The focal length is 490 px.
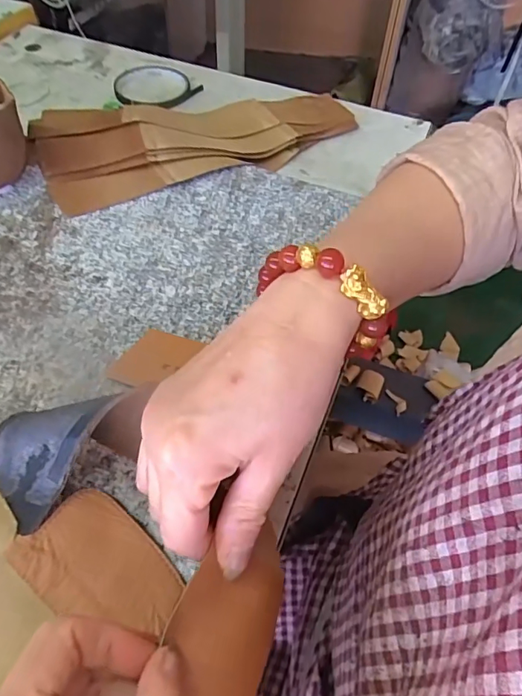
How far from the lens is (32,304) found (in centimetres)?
34.8

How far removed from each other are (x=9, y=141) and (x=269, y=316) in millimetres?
309

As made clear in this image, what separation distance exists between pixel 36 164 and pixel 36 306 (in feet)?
0.551

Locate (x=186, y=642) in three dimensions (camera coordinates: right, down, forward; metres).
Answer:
(-0.031, 0.122, 0.204)

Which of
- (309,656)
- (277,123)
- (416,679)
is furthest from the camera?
(277,123)

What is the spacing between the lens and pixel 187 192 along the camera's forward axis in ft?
1.404

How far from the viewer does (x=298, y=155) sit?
503 mm

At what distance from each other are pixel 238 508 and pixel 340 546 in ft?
0.650

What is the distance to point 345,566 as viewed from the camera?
317 millimetres

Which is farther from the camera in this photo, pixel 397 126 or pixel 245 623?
pixel 397 126

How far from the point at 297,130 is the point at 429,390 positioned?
557 millimetres

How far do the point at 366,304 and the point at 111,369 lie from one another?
0.599ft

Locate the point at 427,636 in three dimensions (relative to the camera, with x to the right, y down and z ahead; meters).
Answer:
(0.064, 0.110, 0.187)

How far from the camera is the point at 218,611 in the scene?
21.4cm

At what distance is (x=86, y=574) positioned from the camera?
9.23 inches

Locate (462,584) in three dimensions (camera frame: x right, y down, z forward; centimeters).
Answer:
(7.3, 8.6, 17.8)

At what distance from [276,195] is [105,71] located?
324mm

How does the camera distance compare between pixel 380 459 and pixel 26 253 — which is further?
pixel 380 459

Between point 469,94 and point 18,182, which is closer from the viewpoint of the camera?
point 18,182

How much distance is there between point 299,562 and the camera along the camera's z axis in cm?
39.5

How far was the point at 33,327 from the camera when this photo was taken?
1.103ft

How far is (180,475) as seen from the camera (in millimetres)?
184

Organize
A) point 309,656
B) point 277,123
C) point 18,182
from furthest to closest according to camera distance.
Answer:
point 277,123
point 18,182
point 309,656
